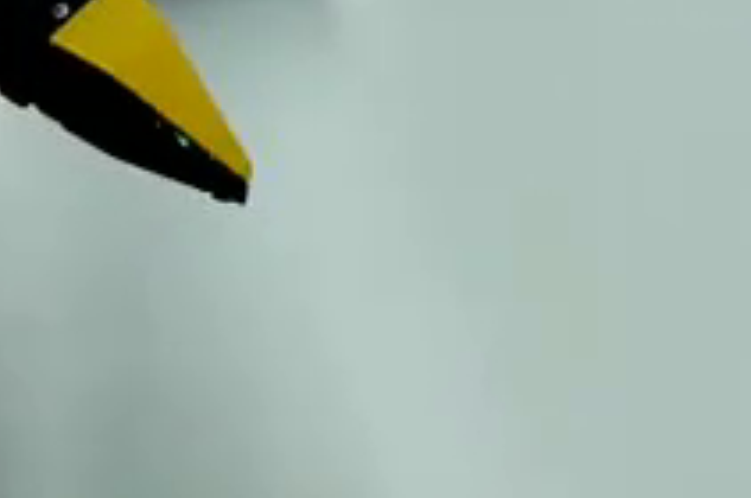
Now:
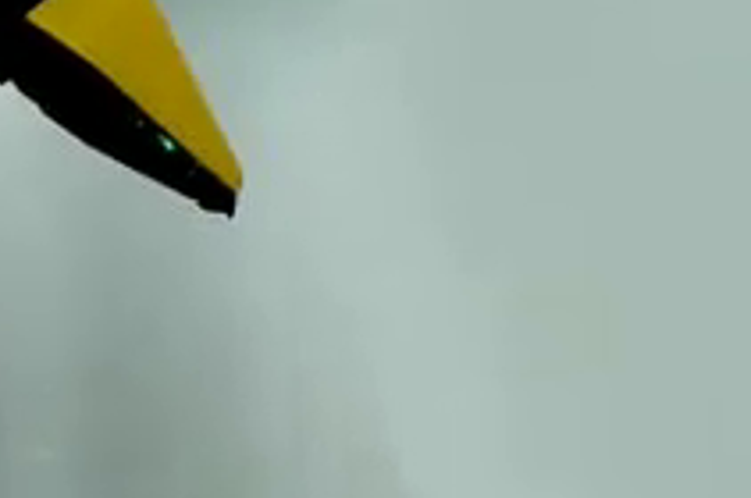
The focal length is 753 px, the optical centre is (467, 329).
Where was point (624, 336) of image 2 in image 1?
[599, 369]
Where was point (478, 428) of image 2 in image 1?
[466, 456]
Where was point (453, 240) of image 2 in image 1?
[441, 282]
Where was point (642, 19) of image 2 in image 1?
[617, 64]
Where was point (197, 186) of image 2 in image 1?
moved
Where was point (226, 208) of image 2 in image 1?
moved
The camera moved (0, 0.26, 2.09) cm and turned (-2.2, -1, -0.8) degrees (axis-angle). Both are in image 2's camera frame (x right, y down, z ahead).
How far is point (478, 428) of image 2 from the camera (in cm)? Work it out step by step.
In image 1: (466, 456)
Lens distortion: small
With the camera's turn undone = (466, 456) rotated by (2.2, 1, 0.8) degrees = (478, 427)
Parallax in y = 427 − 428 = -1 px, too small to triangulate
Estimated depth ≈ 21.4 cm
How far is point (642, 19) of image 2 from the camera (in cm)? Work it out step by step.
In image 1: (617, 64)
Lens distortion: too large to triangulate
Estimated depth ≈ 36.0 cm
